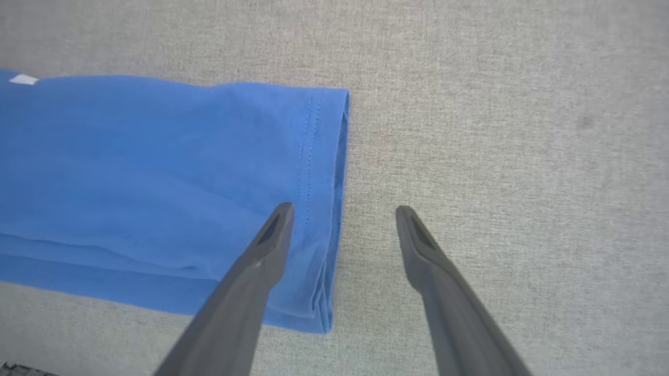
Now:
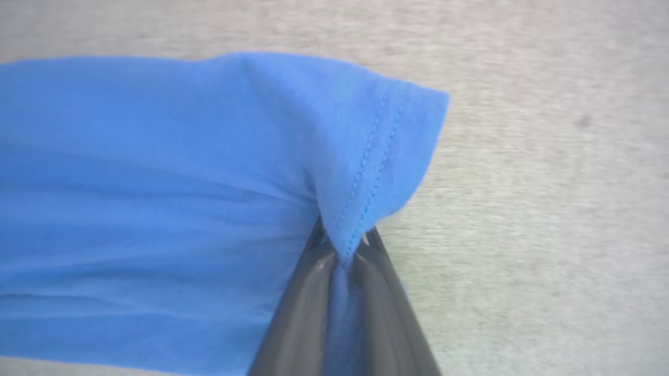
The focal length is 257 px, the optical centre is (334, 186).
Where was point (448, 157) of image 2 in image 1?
[510, 161]
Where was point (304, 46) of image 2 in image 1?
[412, 79]
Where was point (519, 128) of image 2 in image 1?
[563, 144]
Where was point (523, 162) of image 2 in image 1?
[566, 169]
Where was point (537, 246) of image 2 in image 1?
[579, 236]
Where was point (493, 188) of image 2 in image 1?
[544, 187]
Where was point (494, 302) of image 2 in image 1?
[546, 280]
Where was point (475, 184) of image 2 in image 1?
[530, 182]
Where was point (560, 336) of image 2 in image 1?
[601, 317]
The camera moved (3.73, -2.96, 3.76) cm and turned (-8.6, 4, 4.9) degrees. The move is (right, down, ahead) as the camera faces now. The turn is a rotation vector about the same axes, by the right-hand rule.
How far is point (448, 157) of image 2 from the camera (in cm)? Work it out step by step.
Same point in image 1: (510, 161)
Lens distortion: small
With the camera's turn undone = (510, 161) rotated by (8.6, -4, -4.9) degrees = (485, 109)
Shift in y = 109 - 157 = -48 px
Pixels from centre = 109 - 186 = -77 px
Depth = (focal length · move down - pixels from centre · move ahead) / shift = (257 · (-2.96) - (-77) · 3.76) / (-48) = (-760.72 - (-289.52)) / (-48) = -471.2 / (-48) = 9.8 cm
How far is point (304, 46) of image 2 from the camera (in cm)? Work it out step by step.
Same point in image 1: (412, 79)
Lens distortion: small
With the camera's turn undone = (412, 79) rotated by (8.6, -4, -4.9) degrees = (387, 27)
Shift in x = 387 - 304 = 83 px
Pixels from centre = 387 - 334 = 53 px
Depth = (focal length · move right - pixels from centre · move ahead) / shift = (257 · 3.73 - 53 · 3.76) / 83 = (958.61 - 199.28) / 83 = 759.33 / 83 = 9.1 cm
